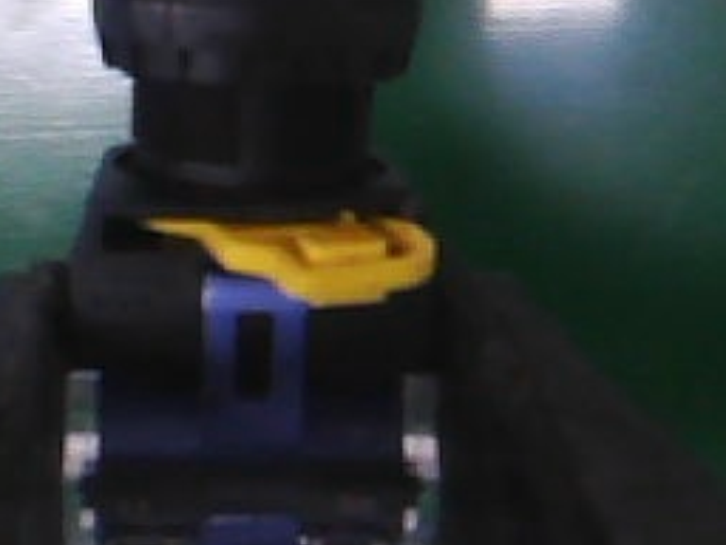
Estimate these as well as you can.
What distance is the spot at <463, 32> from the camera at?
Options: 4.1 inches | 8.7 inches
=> 8.7 inches
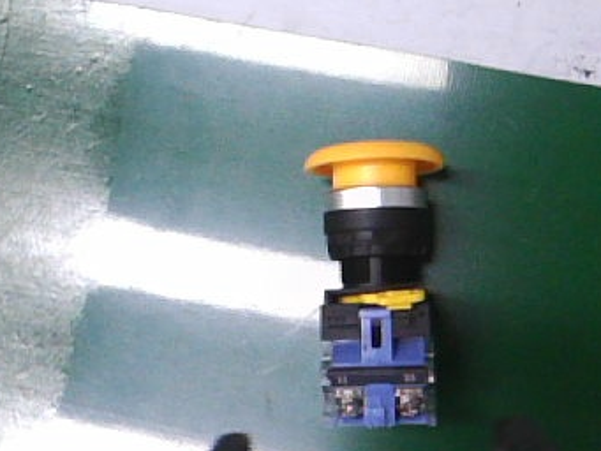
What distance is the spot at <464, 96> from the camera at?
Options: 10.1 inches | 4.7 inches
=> 10.1 inches
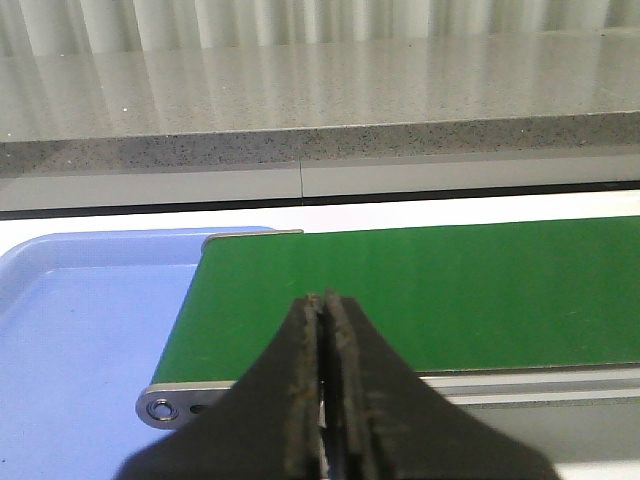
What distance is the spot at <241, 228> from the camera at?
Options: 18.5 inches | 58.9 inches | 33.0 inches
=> 18.5 inches
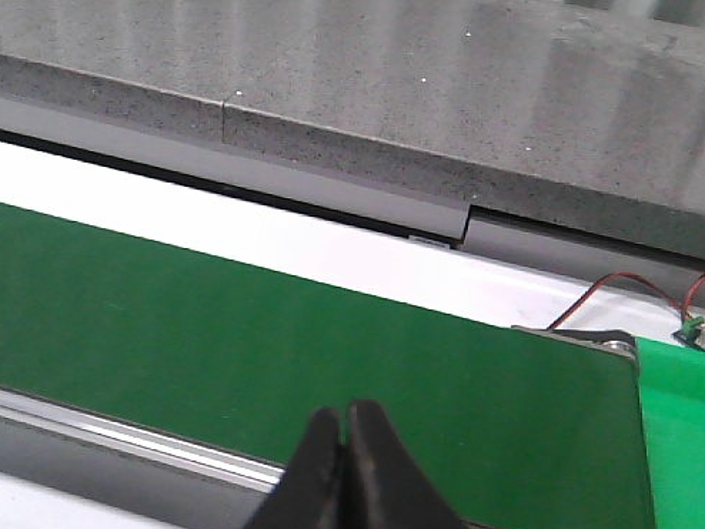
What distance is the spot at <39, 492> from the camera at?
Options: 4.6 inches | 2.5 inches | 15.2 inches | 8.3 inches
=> 15.2 inches
